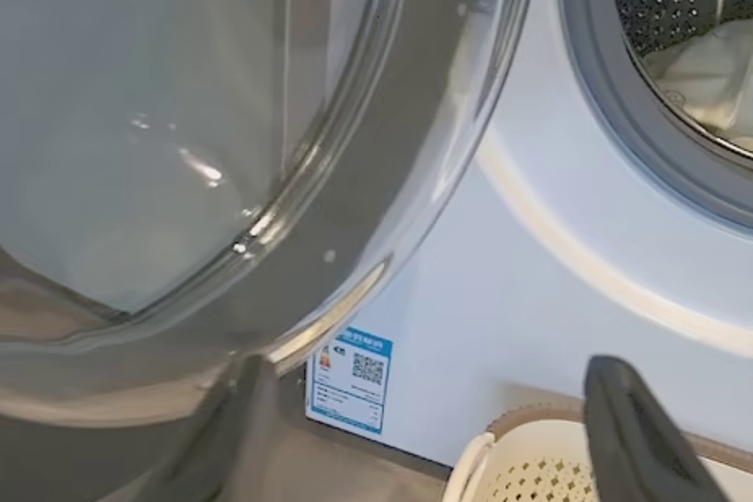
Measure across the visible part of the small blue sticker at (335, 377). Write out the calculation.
Physical span ≈ 7.1 cm
Opposite edges: (307, 374), (386, 385)
Span in pixels = √((386 − 307)² + (385 − 374)²) = 80 px
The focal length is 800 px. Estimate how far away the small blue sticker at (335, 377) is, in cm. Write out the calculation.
Distance = focal length × physical span ÷ span in pixels = 800 × 7.1 ÷ 80 = 71.0 cm
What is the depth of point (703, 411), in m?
0.56
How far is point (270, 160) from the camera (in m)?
0.36
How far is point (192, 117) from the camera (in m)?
0.32
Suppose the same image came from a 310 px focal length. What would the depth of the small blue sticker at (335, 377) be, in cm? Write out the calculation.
Distance = focal length × physical span ÷ span in pixels = 310 × 7.1 ÷ 80 = 27.5 cm
